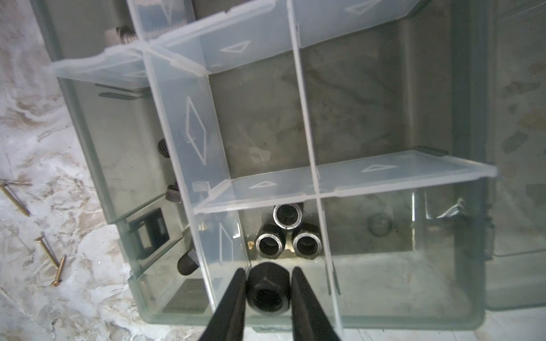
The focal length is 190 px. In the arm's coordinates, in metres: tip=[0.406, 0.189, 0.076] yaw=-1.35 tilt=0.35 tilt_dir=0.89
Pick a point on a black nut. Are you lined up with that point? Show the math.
Black nut: at (268, 282)
Where the gripper would land: (266, 279)
Gap right in the picture ~ 0.002 m
Gap up in the picture ~ 0.005 m
Picture right, in the arm's axes = (cos(yaw), sin(yaw)) = (cos(-1.35), sin(-1.35)) = (0.219, -0.976)
Picture up, in the arm's axes = (-sin(yaw), cos(yaw)) = (0.976, 0.219)
Move = gap right * picture right + gap up * picture up = 0.002 * (0.219, -0.976) + 0.005 * (0.976, 0.219) = (0.005, -0.001) m
New position = tip + move = (0.406, 0.189) + (0.005, -0.001) = (0.411, 0.188) m
Length of the move = sqrt(0.005**2 + (-0.001)**2) = 0.005 m
Lined up (within 0.02 m)? 0.005 < 0.02, so yes
